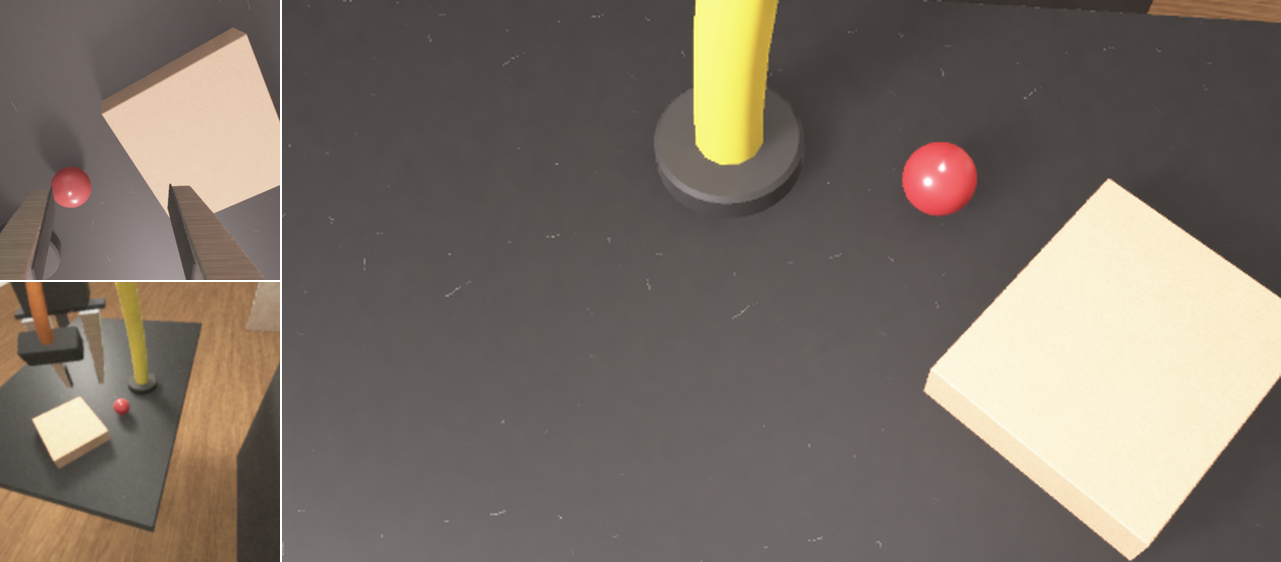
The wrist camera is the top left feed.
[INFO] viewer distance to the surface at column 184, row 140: 310 millimeters
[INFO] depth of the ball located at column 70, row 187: 317 millimeters
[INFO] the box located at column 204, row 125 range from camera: 305 millimeters
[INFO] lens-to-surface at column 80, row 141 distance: 338 millimeters
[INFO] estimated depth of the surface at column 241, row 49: 275 millimeters
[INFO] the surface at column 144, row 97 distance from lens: 286 millimeters
